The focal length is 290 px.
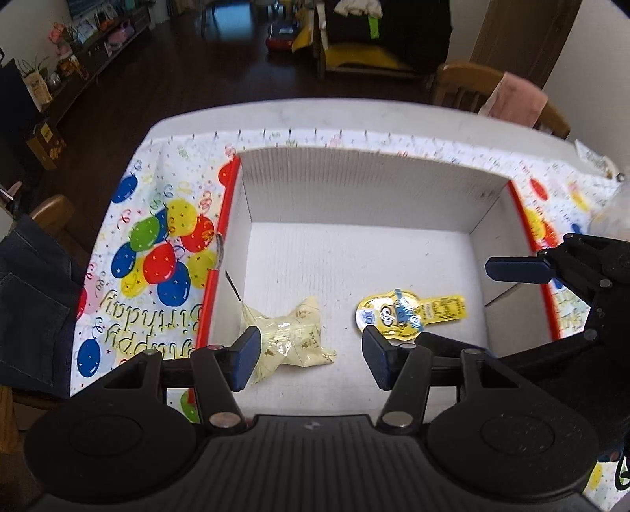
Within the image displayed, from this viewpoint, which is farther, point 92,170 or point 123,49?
point 123,49

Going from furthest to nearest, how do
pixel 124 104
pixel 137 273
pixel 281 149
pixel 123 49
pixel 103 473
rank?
1. pixel 123 49
2. pixel 124 104
3. pixel 137 273
4. pixel 281 149
5. pixel 103 473

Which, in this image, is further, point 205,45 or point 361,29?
point 205,45

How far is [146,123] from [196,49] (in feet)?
4.061

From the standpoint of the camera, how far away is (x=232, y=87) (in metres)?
1.713

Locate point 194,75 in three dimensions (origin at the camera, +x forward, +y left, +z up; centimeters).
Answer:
(182.2, 90.7, 144.5)

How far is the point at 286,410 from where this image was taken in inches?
9.76

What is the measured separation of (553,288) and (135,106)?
94.67 inches

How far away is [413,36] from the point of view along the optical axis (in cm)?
130.4

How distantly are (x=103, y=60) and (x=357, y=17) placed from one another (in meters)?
2.455

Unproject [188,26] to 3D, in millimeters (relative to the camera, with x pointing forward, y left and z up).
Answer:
(2496, 1509, 2886)

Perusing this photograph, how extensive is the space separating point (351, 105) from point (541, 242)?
1.254 feet

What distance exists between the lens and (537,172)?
16.16 inches

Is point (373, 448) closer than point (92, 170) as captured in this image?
Yes

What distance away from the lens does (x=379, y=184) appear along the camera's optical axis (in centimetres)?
28.0

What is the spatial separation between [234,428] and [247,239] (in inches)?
10.45

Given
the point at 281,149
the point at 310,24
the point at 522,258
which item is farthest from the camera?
the point at 310,24

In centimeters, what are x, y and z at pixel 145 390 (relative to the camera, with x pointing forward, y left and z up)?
(6.6, 4.5, -3.5)

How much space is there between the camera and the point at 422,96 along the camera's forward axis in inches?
65.66

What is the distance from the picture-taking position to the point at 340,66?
160.8 centimetres

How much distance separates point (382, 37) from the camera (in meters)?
1.339

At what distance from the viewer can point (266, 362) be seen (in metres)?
0.225

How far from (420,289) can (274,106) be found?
369 millimetres
